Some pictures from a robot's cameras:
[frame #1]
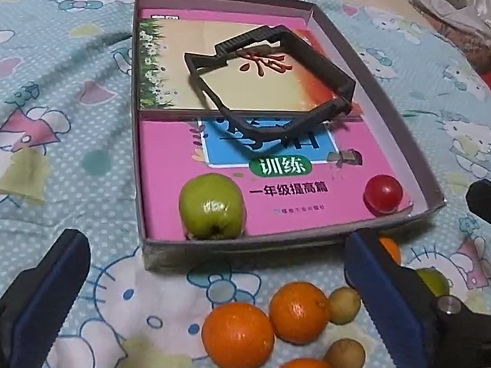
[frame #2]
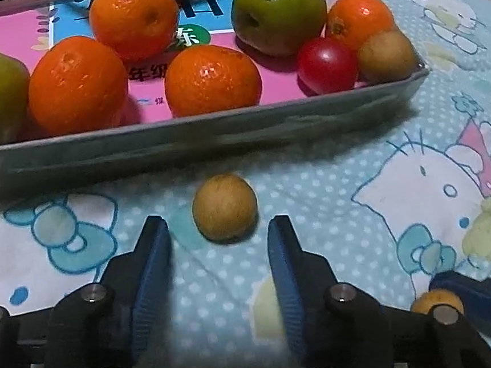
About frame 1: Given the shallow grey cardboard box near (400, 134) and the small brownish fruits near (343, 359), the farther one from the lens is the shallow grey cardboard box.
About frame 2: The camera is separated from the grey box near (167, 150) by 12.0 centimeters.
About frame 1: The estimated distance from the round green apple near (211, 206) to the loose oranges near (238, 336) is 7.0 centimeters.
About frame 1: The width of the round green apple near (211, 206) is 3.5 centimeters.
